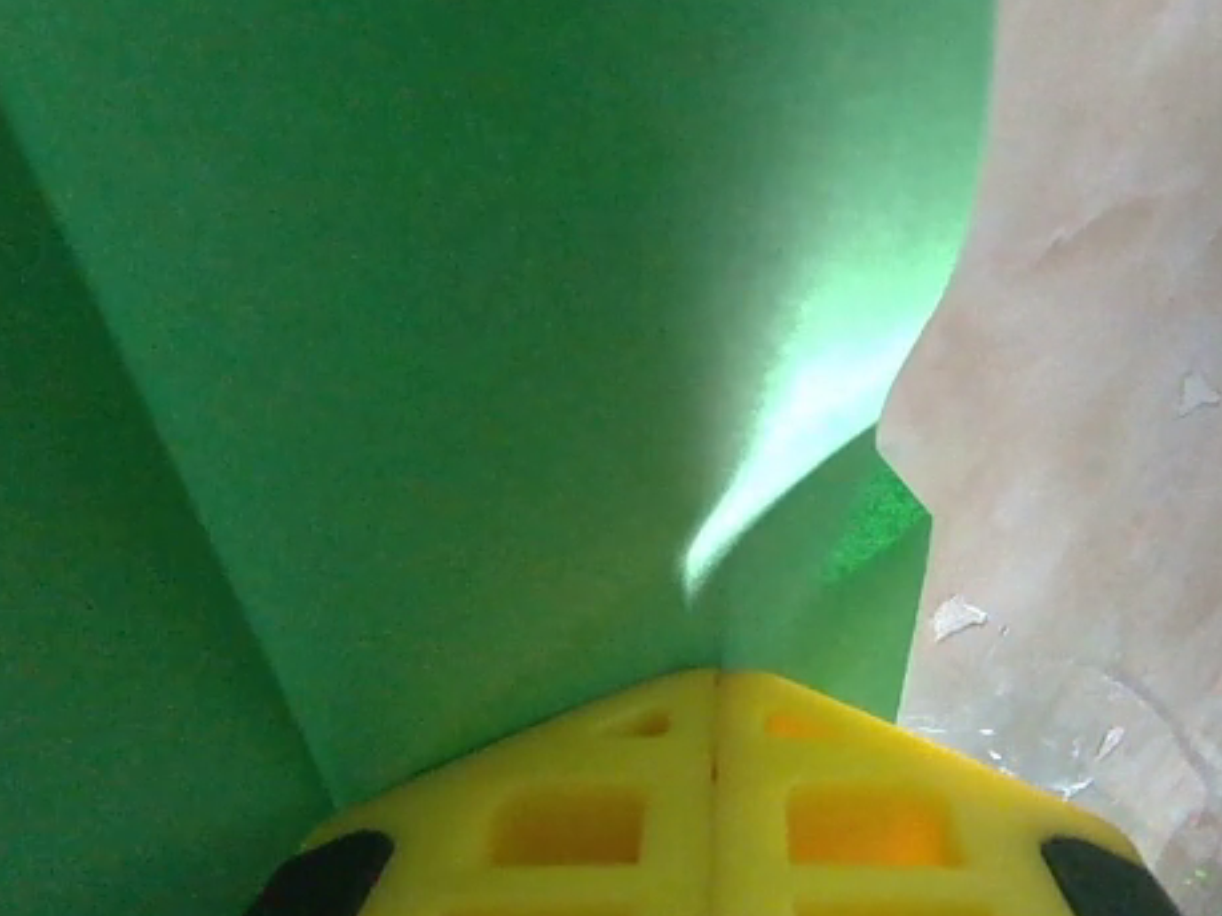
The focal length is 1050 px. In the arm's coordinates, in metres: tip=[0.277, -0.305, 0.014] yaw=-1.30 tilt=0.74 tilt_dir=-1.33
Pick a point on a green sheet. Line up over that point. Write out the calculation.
Green sheet: at (488, 73)
Where the gripper would land: (707, 719)
Error right in the picture ~ -0.016 m
Error up in the picture ~ 0.061 m
Picture right, in the arm's axes = (cos(yaw), sin(yaw)) = (cos(-1.30), sin(-1.30)) = (0.267, -0.964)
Picture up, in the arm's axes = (-sin(yaw), cos(yaw)) = (0.964, 0.267)
Move = error right * picture right + error up * picture up = -0.016 * (0.267, -0.964) + 0.061 * (0.964, 0.267) = (0.055, 0.032) m
New position = tip + move = (0.277, -0.305) + (0.055, 0.032) = (0.332, -0.273) m
Distance to move = sqrt(0.055**2 + 0.032**2) = 0.064 m
Already lined up (within 0.02 m)? 0.064 >= 0.02, so no
